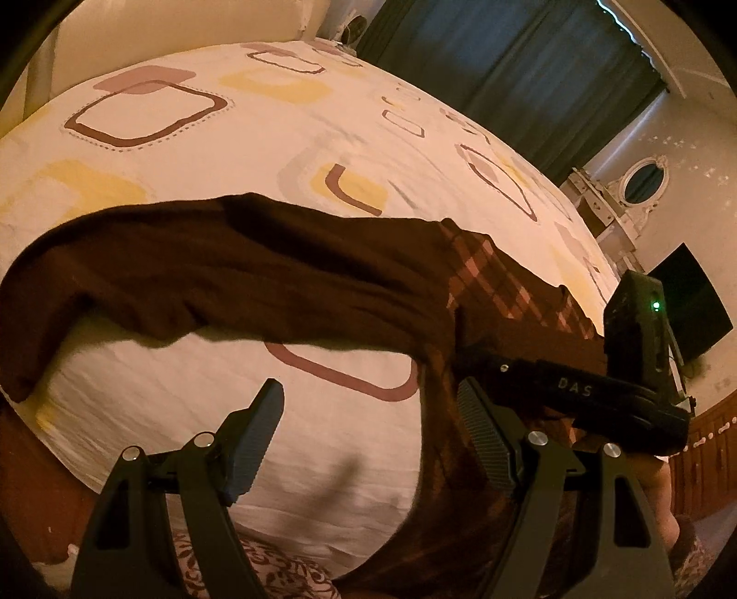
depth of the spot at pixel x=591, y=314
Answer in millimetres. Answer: 452
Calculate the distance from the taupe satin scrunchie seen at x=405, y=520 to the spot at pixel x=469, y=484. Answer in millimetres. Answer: not found
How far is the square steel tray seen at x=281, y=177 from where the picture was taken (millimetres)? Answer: no square steel tray in view
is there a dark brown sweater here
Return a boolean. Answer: true
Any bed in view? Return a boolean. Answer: true
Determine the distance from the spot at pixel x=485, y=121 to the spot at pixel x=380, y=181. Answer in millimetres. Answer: 2673
